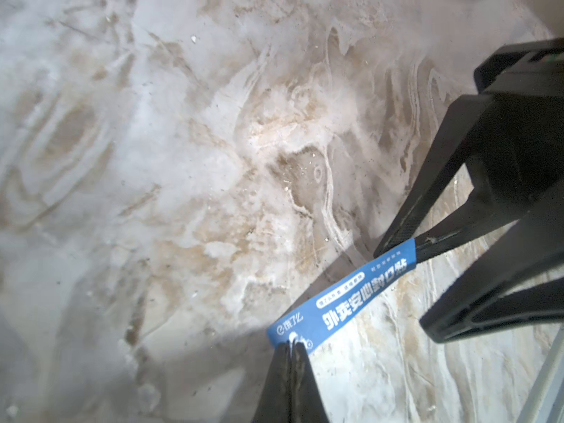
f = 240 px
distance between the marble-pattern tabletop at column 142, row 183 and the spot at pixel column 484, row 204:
16.1 cm
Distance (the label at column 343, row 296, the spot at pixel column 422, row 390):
7.0 cm
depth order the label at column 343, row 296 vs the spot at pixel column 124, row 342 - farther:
the label at column 343, row 296
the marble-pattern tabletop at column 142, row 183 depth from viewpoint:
10.2 cm
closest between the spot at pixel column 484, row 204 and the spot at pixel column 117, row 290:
the spot at pixel column 117, row 290
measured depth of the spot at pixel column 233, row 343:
9.6 cm
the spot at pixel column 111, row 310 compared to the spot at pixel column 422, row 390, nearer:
the spot at pixel column 111, row 310
